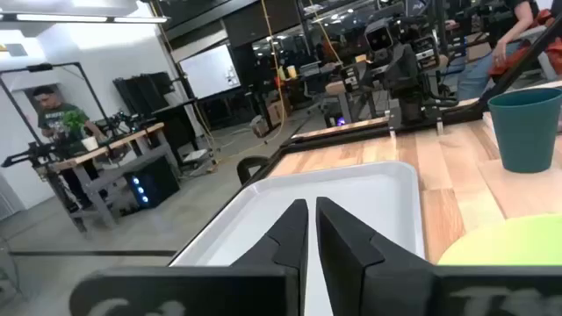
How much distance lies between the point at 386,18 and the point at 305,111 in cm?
454.4

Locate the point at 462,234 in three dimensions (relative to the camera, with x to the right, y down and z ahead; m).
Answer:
(0.217, 0.090, 0.342)

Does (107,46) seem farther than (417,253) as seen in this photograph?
Yes

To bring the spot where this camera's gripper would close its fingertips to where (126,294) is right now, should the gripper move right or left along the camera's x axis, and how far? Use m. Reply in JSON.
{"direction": "left", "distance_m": 0.030}

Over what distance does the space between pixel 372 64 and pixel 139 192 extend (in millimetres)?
3816

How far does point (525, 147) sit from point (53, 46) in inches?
223.20

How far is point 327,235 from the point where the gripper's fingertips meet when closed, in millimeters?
26

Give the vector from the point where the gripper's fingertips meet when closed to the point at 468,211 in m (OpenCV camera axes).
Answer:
(0.236, 0.049, 0.266)

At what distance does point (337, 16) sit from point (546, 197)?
14.013 ft

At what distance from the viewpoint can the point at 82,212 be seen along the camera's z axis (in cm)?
377.0

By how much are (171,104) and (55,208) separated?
2.83 m

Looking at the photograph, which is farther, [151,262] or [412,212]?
[151,262]

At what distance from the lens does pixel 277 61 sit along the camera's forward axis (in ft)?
14.27

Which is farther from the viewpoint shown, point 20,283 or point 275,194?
point 20,283

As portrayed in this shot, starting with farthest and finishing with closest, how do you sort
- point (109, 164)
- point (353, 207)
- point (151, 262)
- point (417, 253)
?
point (109, 164) > point (151, 262) > point (353, 207) > point (417, 253)

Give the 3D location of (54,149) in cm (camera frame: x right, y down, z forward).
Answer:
(-272.2, -13.3, 333.1)

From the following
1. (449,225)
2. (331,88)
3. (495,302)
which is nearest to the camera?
(495,302)

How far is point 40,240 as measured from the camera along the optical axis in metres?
3.89

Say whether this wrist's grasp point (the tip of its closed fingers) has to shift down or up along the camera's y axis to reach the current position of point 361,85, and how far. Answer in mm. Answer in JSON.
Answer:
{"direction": "up", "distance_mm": 168}

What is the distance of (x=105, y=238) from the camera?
129.40 inches

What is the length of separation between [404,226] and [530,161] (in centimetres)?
21.2

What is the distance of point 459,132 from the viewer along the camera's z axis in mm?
616

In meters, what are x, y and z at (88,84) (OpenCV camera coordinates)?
(-2.988, -1.165, 4.302)

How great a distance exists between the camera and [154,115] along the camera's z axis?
4524 millimetres

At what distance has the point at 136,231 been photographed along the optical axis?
10.542 feet

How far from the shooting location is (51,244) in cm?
365.7

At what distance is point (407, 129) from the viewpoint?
71.5cm
